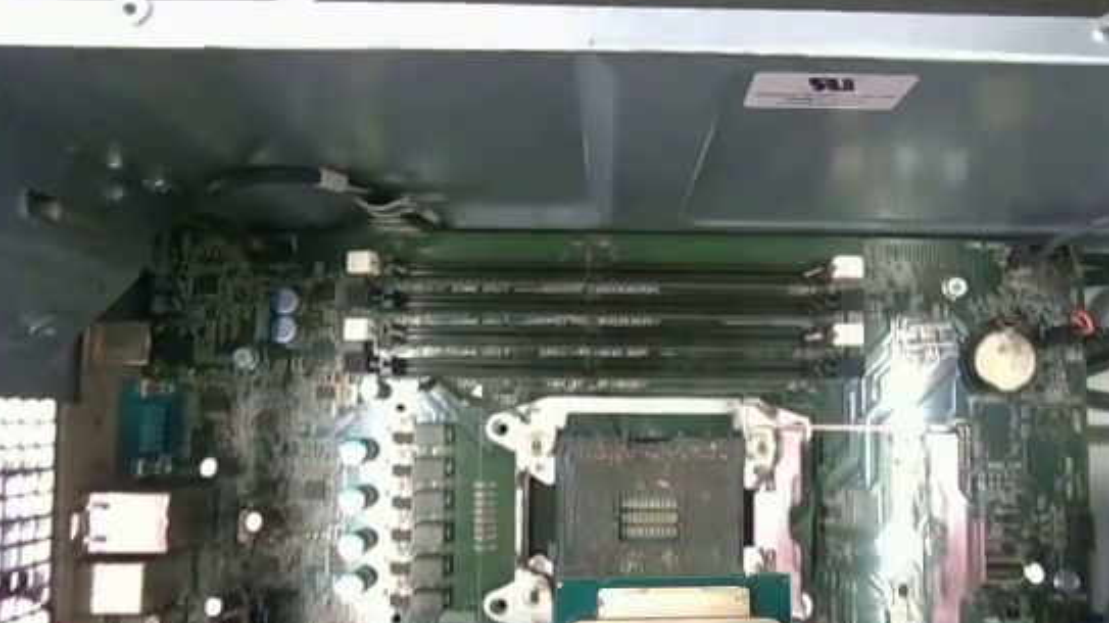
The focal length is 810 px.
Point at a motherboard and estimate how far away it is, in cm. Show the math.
Position in the image: (395, 432)
Opposite edges: (86, 525), (1086, 488)
Apparent size = √((1086 - 86)² + (525 - 488)²) = 1001 px
Physical size ≈ 30.5 cm
Distance = focal length × physical size / apparent size = 810 × 30.5 / 1001 = 24.7 cm
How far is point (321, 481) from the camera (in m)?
0.256
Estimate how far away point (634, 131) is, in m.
0.169
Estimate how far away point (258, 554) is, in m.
0.255
